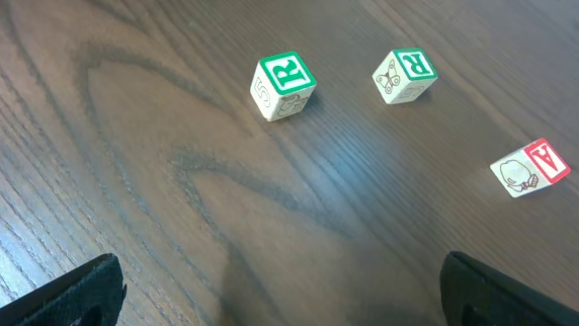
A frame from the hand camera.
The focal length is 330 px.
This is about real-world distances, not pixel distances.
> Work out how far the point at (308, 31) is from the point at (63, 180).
20.8 centimeters
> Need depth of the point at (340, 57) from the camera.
27.0 centimeters
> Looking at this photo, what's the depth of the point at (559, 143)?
30.2 centimeters
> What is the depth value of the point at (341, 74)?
26.2 centimeters
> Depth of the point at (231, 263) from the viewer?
17.7 centimeters
